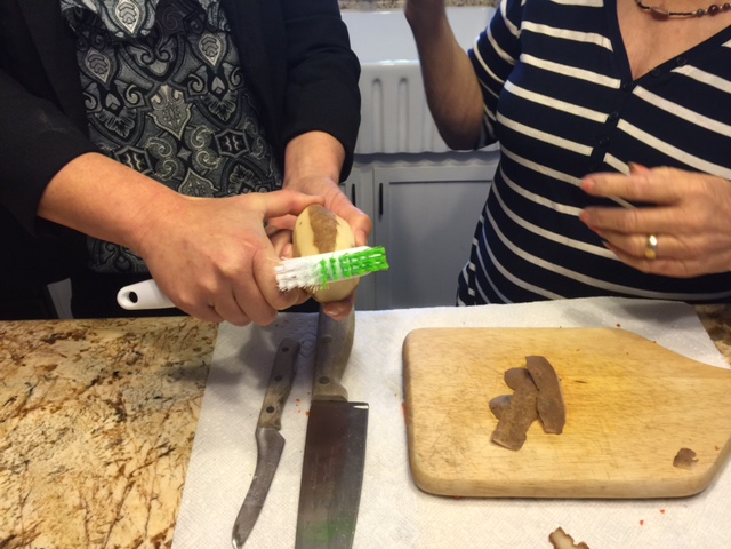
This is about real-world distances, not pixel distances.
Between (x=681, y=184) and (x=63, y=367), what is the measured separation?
87cm

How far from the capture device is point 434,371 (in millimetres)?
817

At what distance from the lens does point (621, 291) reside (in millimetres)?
981

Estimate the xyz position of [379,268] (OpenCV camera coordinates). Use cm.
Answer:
(2, -1, 66)

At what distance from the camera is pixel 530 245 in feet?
3.32

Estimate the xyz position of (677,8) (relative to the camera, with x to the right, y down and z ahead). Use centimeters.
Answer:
(46, -39, 88)

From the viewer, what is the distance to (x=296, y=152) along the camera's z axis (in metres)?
0.91

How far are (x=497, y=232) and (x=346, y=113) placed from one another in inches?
14.1

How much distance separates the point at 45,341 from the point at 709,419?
0.94 m

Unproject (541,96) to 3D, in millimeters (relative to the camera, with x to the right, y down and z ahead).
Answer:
(283, -285, 947)

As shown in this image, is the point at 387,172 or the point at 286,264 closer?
the point at 286,264

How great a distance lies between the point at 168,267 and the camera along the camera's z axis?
2.23ft

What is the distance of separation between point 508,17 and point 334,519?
855mm

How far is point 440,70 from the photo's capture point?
1.07m

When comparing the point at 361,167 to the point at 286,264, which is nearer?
the point at 286,264

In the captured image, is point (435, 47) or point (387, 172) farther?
point (387, 172)

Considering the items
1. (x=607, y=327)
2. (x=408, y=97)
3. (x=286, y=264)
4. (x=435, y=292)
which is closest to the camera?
(x=286, y=264)

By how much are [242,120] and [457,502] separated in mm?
666

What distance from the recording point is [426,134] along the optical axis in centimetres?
154

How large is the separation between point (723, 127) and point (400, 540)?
71 centimetres

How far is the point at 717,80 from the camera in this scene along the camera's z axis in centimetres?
82

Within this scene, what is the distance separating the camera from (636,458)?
0.71 meters

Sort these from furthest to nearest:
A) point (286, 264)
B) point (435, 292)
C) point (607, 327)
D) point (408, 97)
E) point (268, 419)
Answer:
point (435, 292) → point (408, 97) → point (607, 327) → point (268, 419) → point (286, 264)
